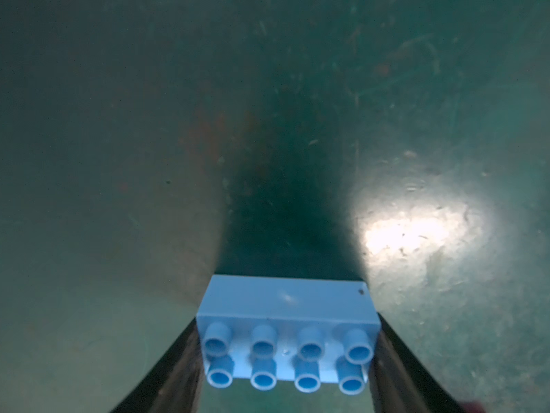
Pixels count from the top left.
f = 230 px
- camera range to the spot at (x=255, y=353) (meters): 0.077
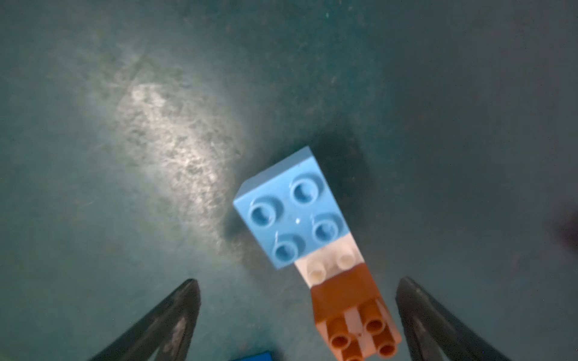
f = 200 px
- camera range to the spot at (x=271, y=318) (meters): 0.139
